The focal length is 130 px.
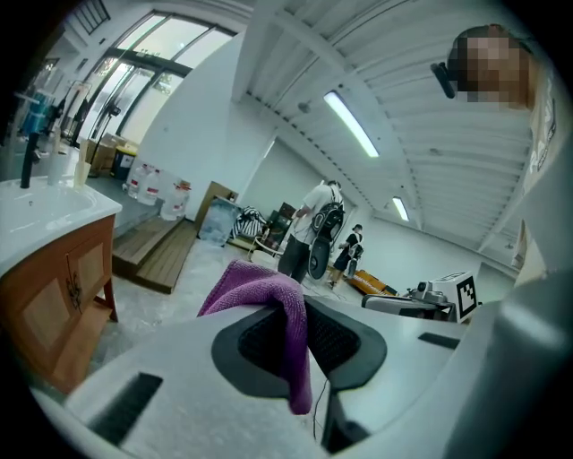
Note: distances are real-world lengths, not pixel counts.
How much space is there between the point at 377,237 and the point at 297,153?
3.957m

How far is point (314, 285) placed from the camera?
2.941 m

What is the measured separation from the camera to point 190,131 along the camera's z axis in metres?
1.872

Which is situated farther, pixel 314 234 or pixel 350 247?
pixel 350 247

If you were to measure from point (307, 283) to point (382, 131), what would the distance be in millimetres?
3139

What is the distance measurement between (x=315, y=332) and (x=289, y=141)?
3456mm

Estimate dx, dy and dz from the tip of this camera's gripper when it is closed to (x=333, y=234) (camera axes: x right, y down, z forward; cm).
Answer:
(49.0, -1.4, 148.2)

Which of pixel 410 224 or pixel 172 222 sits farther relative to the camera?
pixel 410 224

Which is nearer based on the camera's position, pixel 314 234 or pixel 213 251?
pixel 314 234

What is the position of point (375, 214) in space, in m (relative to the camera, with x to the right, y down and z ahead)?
(3.224, -0.640, 4.747)

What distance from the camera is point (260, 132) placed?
2494mm

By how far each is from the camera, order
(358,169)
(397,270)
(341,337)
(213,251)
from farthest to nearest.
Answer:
(397,270) > (358,169) > (213,251) > (341,337)

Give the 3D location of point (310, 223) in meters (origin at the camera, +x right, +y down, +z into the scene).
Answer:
(0.203, -0.085, 1.509)

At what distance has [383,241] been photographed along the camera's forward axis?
4.291 m

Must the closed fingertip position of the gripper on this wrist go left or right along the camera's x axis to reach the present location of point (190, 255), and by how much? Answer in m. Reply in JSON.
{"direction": "left", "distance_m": 1.382}

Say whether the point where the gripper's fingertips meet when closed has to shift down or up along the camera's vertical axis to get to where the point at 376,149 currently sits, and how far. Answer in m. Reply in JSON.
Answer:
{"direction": "up", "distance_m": 1.282}

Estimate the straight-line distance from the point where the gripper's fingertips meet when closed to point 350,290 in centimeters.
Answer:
437.6

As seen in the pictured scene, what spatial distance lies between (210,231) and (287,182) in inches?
81.49

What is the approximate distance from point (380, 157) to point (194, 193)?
12.082ft

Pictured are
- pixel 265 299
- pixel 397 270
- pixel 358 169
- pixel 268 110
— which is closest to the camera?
pixel 265 299

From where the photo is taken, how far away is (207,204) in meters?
2.447

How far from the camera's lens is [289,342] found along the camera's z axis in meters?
0.082

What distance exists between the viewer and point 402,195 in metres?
2.789

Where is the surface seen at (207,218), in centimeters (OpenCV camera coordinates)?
(-144.3, -22.0, 208.0)

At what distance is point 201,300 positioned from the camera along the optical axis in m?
1.048

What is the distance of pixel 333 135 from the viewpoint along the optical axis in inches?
91.52

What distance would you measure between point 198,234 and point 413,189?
4.362m
